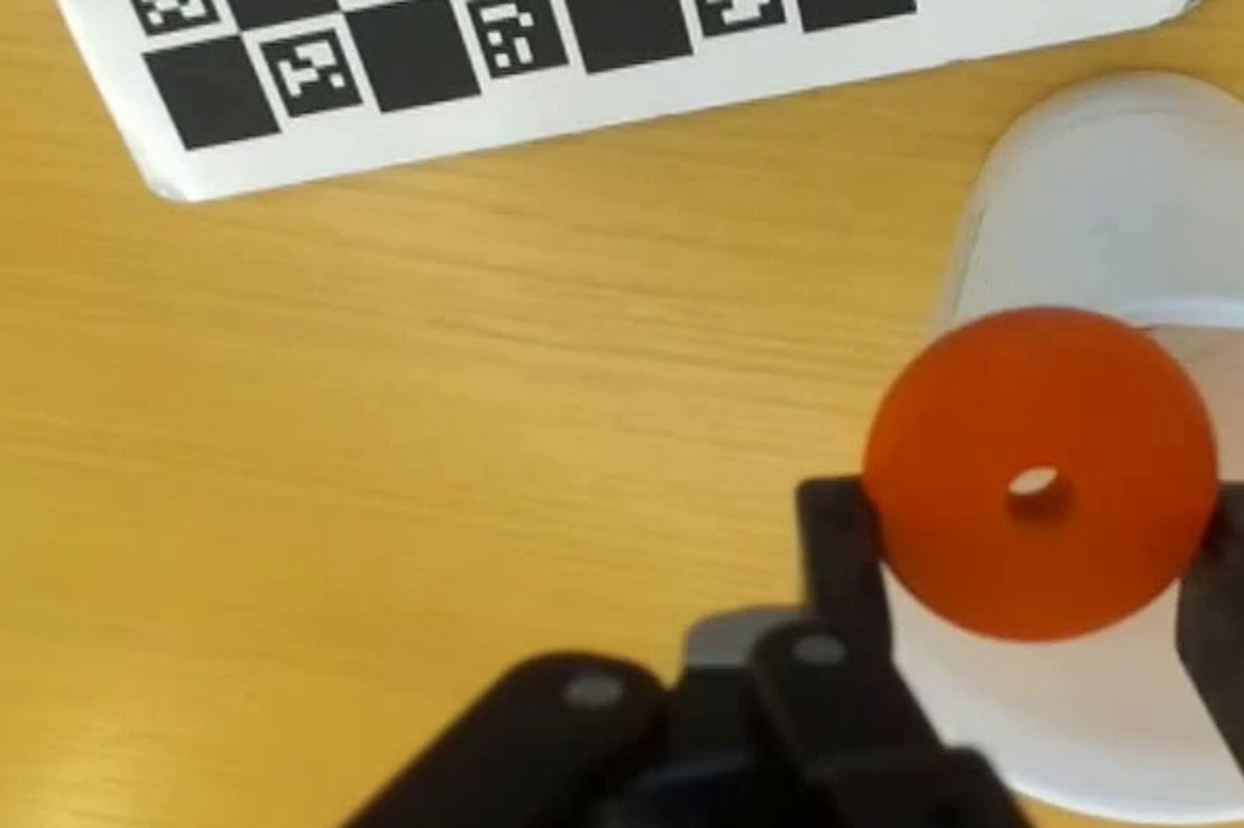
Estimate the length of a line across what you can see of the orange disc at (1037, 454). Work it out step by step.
Physical span ≈ 3.6 cm
Endpoints: (997, 315), (1090, 634)
Span in pixels = sqrt((1090 - 997)^2 + (634 - 315)^2) = 332 px
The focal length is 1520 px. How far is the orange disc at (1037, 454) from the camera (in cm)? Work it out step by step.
Distance = focal length * physical span / span in pixels = 1520 * 3.6 / 332 = 16.5 cm
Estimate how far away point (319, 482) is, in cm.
35.9
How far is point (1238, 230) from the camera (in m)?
0.197
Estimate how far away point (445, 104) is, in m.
0.277
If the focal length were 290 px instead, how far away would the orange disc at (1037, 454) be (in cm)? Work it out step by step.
Distance = focal length * physical span / span in pixels = 290 * 3.6 / 332 = 3.1 cm
